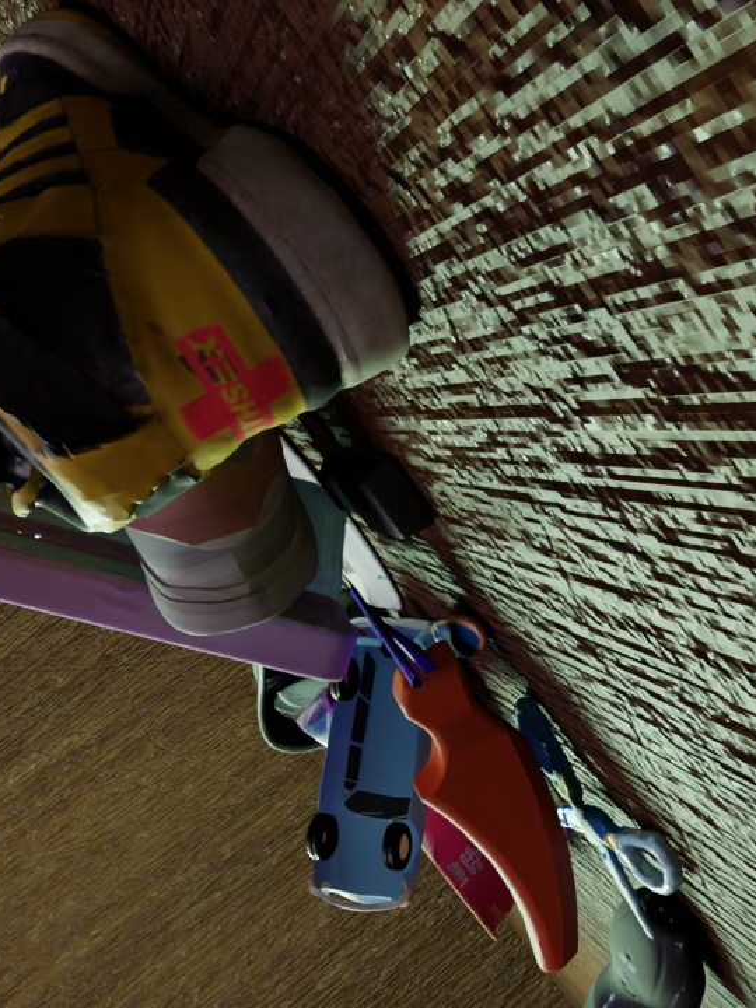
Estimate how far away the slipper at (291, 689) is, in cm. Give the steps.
Edges: (351, 586), (274, 750)
Actual size across the view ≈ 13.3 cm
Apparent size = √((351 − 274)² + (750 − 586)²) = 181 px
Focal length ≈ 1280 px
Depth = focal length × actual size ÷ apparent size = 1280 × 13.3 ÷ 181 = 94.1 cm
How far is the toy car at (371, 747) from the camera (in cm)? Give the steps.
Edges: (357, 619), (375, 911)
Actual size across the view ≈ 15.6 cm
Apparent size = √((375 − 357)² + (911 − 619)²) = 293 px
Depth = focal length × actual size ÷ apparent size = 1280 × 15.6 ÷ 293 = 68.2 cm
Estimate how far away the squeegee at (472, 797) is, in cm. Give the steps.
Edges: (351, 592), (577, 913)
Actual size across the view ≈ 17.5 cm
Apparent size = √((577 − 351)² + (913 − 592)²) = 393 px
Depth = focal length × actual size ÷ apparent size = 1280 × 17.5 ÷ 393 = 57.0 cm
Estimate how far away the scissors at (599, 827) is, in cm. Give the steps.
Edges: (518, 698), (667, 896)
Actual size across the view ≈ 11.0 cm
Apparent size = √((667 − 518)² + (896 − 698)²) = 248 px
Depth = focal length × actual size ÷ apparent size = 1280 × 11.0 ÷ 248 = 56.8 cm
